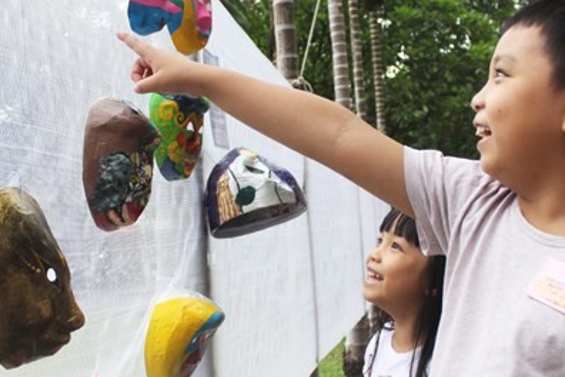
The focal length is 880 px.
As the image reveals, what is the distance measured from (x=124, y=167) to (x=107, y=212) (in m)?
0.08

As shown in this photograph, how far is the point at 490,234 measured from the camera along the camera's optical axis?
125 centimetres

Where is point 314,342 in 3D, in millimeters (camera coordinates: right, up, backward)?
(132, -634, -3621)

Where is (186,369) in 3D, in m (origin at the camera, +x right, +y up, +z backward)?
(-0.19, -0.35, -1.67)

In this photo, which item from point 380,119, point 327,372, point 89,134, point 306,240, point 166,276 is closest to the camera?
point 89,134

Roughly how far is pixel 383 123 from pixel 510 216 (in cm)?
827

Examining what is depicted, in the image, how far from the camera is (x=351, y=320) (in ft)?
16.6

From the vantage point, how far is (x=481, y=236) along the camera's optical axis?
1.26 metres

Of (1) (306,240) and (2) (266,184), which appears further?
(1) (306,240)

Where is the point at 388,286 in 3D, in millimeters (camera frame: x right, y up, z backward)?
(251, -232, -2091)

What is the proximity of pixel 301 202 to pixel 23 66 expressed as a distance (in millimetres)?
844

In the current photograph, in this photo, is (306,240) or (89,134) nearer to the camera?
(89,134)

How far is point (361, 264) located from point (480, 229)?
14.8 ft

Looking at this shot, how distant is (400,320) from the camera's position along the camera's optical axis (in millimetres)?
2107

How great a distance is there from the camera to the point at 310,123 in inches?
49.7

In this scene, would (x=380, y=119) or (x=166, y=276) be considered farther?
(x=380, y=119)

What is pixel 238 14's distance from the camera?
13.1 meters

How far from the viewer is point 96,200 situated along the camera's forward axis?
140 cm

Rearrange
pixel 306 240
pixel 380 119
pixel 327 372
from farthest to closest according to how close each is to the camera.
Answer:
pixel 380 119 > pixel 327 372 > pixel 306 240

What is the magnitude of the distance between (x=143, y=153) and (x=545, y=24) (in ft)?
2.16

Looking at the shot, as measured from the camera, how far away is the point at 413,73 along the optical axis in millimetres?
16467

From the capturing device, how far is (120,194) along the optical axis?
4.70 ft

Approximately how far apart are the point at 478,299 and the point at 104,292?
629 mm
